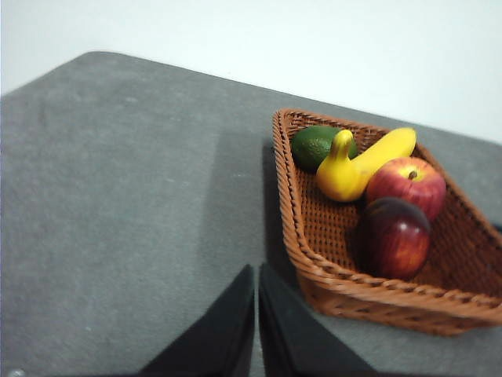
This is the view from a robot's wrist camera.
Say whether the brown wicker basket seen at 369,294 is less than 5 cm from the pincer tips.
no
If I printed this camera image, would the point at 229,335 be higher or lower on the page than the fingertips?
lower
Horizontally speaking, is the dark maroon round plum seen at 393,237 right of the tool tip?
yes
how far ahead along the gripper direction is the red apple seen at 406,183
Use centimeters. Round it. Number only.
20
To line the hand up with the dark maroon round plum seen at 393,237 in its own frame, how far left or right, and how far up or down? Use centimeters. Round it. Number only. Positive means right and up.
(10, -6)
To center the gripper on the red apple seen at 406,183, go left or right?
right
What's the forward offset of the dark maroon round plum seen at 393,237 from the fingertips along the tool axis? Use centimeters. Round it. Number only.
14
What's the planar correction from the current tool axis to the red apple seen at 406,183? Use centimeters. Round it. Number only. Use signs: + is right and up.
(14, -4)
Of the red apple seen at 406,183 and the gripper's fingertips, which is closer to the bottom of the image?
the gripper's fingertips
